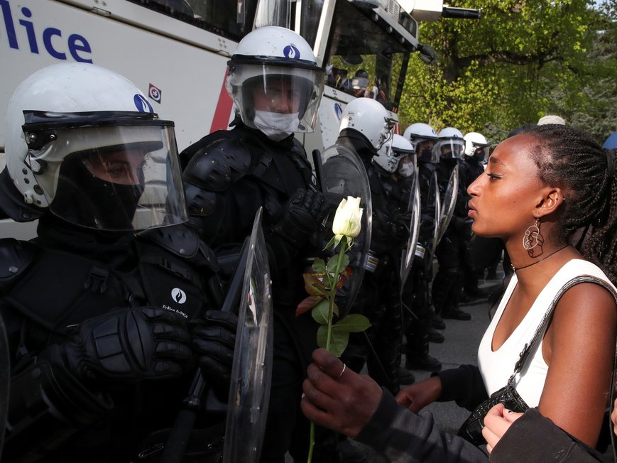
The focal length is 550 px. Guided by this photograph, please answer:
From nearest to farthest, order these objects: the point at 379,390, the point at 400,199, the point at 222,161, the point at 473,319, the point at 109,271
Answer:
the point at 379,390 → the point at 109,271 → the point at 222,161 → the point at 400,199 → the point at 473,319

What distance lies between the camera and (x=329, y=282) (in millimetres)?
1316

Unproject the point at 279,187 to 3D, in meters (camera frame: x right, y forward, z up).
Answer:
(-0.13, 2.52, 0.20)

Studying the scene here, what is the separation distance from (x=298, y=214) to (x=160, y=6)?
200 centimetres

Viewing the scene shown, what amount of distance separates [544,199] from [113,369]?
117cm

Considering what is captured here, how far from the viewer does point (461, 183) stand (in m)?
7.72

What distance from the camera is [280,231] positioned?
2.33 m

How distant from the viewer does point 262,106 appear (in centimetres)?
270

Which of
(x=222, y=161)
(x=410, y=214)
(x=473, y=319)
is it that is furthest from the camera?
(x=473, y=319)

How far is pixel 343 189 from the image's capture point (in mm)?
3141

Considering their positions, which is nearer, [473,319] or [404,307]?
[404,307]

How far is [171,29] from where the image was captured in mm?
3579

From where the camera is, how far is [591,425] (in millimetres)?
1186

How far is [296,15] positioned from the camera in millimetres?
5497

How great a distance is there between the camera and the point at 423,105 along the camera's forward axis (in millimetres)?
15423

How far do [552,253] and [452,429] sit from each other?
2.80 m

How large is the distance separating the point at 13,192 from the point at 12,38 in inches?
53.2

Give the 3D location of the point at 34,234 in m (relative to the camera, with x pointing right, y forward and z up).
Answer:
(-1.32, 2.66, -0.02)

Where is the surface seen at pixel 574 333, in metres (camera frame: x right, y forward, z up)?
(0.60, 1.24, -0.23)

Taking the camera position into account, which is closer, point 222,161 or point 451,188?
point 222,161

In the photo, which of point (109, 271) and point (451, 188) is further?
point (451, 188)

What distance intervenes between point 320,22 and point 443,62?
36.0ft

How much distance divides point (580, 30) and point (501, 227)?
52.5 feet
